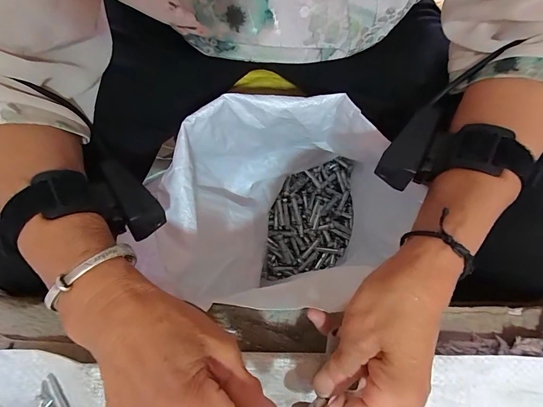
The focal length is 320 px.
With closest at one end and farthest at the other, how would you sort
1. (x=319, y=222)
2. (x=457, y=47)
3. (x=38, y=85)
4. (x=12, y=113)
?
1. (x=12, y=113)
2. (x=38, y=85)
3. (x=457, y=47)
4. (x=319, y=222)

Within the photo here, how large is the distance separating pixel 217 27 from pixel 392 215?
0.282 meters

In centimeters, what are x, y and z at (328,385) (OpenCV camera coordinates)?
(3.8, 12.3, 21.9)

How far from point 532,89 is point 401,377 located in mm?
217

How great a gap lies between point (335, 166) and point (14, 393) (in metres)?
0.540

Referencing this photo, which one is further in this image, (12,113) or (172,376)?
(12,113)

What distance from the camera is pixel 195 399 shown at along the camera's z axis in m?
0.157

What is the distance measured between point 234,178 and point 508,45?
0.330 meters

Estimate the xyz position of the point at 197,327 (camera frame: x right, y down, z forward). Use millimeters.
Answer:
(-43, 72, 188)

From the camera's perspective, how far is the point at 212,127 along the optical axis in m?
0.331

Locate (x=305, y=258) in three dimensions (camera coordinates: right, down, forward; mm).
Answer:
(62, 99, 585)

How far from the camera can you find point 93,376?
0.237 metres

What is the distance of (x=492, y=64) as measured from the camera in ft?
0.825

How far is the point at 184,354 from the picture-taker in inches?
6.84

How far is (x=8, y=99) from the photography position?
0.232m

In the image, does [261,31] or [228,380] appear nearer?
[228,380]

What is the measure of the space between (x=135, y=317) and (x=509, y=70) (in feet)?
1.008

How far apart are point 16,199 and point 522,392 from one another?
0.398 meters

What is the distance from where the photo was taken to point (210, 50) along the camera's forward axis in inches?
12.06

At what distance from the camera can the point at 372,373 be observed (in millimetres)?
198

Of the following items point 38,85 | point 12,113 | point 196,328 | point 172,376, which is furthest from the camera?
point 38,85

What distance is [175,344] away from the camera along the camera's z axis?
0.177 meters
